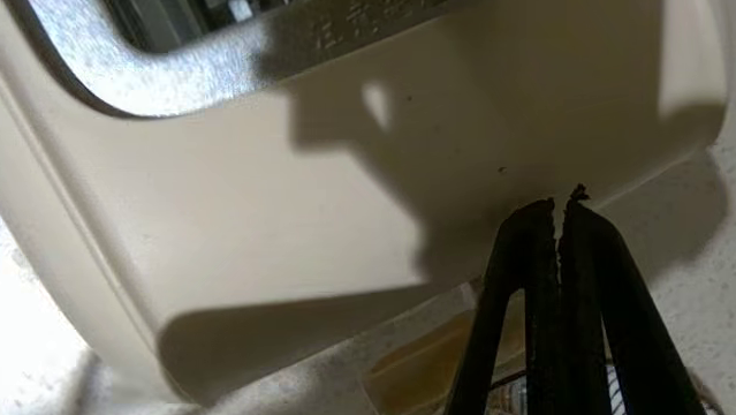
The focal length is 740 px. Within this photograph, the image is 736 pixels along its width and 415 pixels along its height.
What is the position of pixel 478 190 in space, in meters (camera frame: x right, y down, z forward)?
(0.019, -0.003, 0.126)

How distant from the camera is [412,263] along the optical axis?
12.6cm

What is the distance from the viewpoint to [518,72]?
0.125m

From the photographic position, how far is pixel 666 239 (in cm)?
31.2

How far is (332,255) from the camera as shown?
12.2cm

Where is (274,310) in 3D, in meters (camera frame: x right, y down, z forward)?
(-0.014, 0.017, 0.121)

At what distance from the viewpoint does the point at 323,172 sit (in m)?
0.119

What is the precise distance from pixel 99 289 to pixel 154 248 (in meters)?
0.010

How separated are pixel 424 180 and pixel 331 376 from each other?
16.0cm

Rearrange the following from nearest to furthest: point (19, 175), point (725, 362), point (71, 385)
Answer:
1. point (19, 175)
2. point (71, 385)
3. point (725, 362)

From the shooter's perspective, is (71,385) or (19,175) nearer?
(19,175)

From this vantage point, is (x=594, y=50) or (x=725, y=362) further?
(x=725, y=362)

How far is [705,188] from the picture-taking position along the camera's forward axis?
1.035ft

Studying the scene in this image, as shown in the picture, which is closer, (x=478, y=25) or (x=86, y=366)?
(x=478, y=25)

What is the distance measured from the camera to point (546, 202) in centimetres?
12.8

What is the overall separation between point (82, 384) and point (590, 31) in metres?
0.205

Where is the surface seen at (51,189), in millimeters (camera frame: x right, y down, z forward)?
(-42, -2, 109)

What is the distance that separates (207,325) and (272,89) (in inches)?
1.46

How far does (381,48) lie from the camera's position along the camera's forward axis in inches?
4.67

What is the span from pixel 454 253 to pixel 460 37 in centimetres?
3.5

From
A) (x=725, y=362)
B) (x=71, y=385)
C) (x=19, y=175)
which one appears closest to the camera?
(x=19, y=175)

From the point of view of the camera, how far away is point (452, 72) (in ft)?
0.400

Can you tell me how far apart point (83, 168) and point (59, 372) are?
6.69 inches
